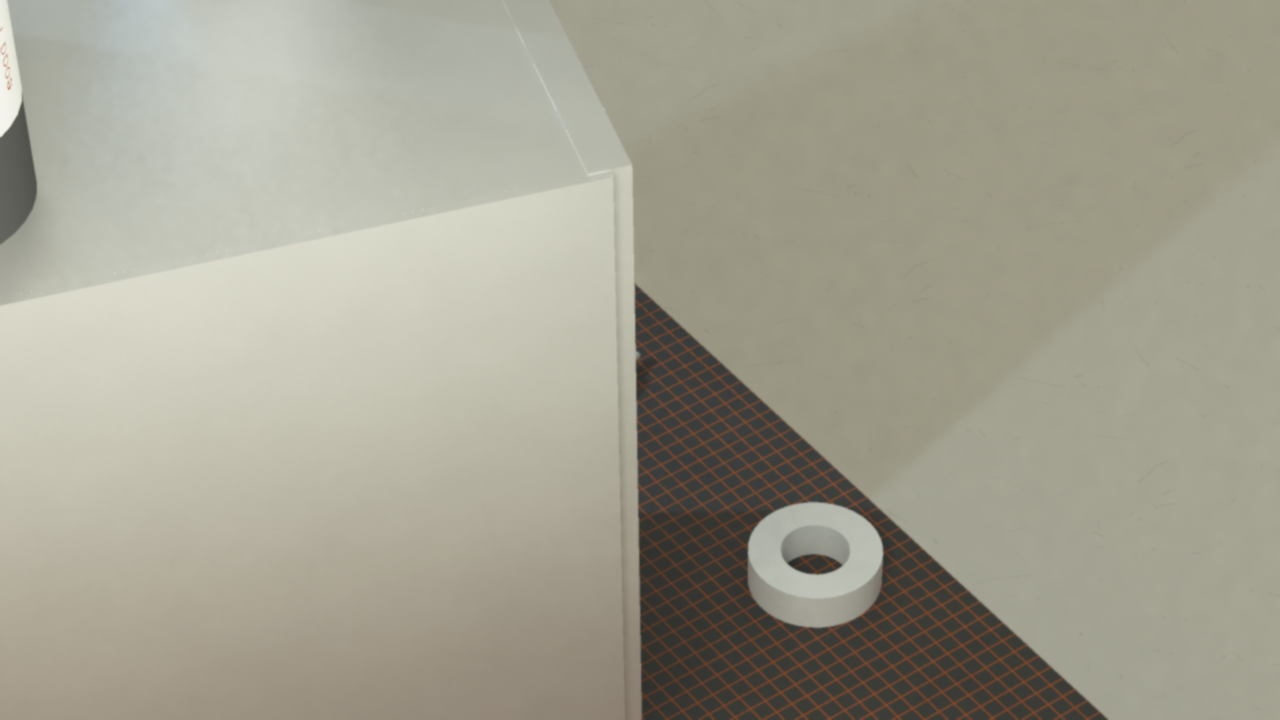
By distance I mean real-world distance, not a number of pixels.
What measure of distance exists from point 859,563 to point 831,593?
0.076ft

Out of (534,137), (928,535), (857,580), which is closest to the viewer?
(534,137)

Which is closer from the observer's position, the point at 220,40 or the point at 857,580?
the point at 220,40

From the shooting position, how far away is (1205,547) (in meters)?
2.94

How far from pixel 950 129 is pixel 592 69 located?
36.3 centimetres

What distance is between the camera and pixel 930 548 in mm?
2947

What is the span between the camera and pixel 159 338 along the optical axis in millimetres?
1151

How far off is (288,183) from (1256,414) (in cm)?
201.4

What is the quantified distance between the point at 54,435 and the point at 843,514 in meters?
0.53

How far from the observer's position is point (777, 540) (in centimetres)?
159.6

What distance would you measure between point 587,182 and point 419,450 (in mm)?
123

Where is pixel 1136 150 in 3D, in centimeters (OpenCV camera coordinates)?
(47.8, -20.2, 334.2)

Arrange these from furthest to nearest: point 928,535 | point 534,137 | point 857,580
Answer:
1. point 928,535
2. point 857,580
3. point 534,137

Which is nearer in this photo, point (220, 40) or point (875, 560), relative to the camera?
point (220, 40)

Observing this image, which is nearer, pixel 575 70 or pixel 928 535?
pixel 575 70

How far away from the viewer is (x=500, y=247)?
3.842ft

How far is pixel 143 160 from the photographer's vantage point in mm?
1176

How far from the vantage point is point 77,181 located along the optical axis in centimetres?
116.8

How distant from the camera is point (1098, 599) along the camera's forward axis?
290.0 centimetres

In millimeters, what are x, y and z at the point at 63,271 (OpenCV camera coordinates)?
(-188, -29, 1134)

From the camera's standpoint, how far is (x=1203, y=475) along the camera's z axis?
3.01m

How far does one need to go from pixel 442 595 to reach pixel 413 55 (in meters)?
0.20

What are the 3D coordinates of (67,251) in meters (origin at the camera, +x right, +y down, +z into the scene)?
(-0.188, -0.036, 1.141)
